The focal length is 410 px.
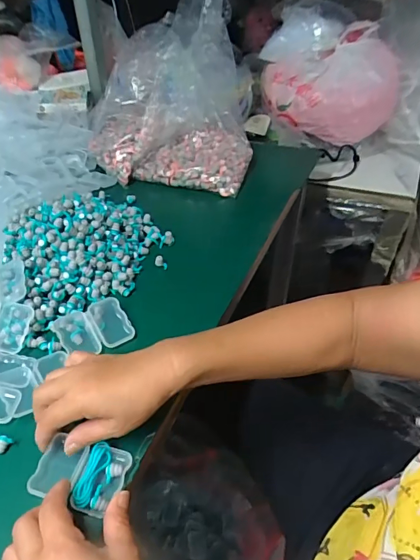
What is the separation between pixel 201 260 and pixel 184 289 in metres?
0.06

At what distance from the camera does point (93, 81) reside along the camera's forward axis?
902mm

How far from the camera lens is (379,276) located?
0.99 metres

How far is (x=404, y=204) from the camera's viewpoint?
32.73 inches

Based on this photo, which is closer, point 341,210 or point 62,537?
point 62,537

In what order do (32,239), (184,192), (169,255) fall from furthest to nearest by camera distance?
(184,192), (169,255), (32,239)

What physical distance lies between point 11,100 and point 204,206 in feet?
1.53

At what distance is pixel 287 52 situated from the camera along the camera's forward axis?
2.829ft

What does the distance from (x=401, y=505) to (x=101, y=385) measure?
0.784 feet

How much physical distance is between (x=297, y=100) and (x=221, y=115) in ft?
0.66

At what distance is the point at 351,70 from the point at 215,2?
11.35 inches

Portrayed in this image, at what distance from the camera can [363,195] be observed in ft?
2.76

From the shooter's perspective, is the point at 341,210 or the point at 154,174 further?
the point at 341,210

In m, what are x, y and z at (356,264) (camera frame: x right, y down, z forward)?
(0.333, -0.030, 0.985)

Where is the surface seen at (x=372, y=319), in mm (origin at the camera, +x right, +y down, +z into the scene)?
(137, 36, 362)

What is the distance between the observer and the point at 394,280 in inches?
39.20

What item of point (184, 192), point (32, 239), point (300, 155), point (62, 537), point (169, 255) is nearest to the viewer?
point (62, 537)

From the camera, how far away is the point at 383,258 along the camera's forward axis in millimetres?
912

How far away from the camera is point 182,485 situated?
883 millimetres

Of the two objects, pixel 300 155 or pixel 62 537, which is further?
pixel 300 155

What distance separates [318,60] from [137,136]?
374 millimetres

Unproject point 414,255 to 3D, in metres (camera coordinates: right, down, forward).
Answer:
(0.444, -0.047, 0.957)

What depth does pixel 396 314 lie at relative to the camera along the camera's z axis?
34.8 cm
